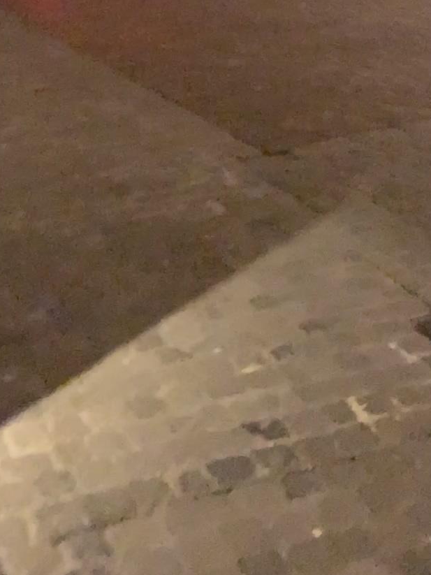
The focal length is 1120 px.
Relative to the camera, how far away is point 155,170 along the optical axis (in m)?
4.23

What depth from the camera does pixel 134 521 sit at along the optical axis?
7.31 ft

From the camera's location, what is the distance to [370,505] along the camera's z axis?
2.26 metres

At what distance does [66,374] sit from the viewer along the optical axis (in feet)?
9.13

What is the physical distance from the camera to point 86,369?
2.81 m

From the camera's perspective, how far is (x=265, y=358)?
285 cm

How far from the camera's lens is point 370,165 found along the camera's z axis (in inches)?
165

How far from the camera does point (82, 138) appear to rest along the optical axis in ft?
15.0

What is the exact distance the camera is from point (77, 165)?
429cm
